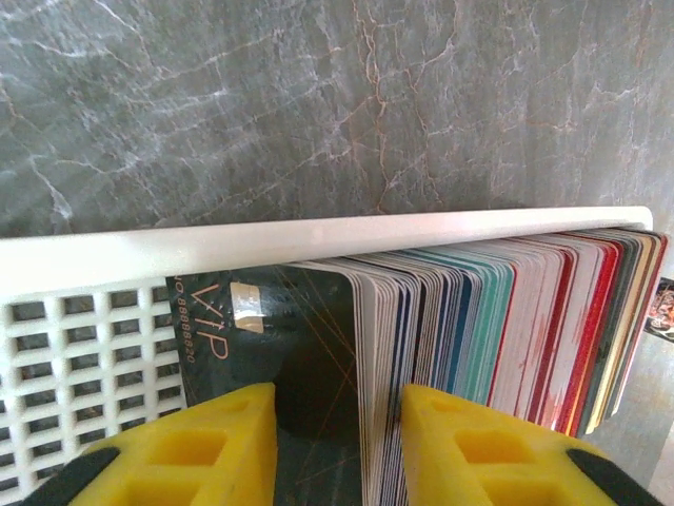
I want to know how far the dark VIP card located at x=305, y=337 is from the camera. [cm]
8.1 cm
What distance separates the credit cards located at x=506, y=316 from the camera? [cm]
10.5 cm
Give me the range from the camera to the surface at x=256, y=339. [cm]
8.8 cm
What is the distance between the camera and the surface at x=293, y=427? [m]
0.089 m
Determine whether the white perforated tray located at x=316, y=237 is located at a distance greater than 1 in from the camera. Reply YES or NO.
YES
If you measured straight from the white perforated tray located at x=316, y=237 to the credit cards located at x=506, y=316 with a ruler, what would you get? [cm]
5.7 cm
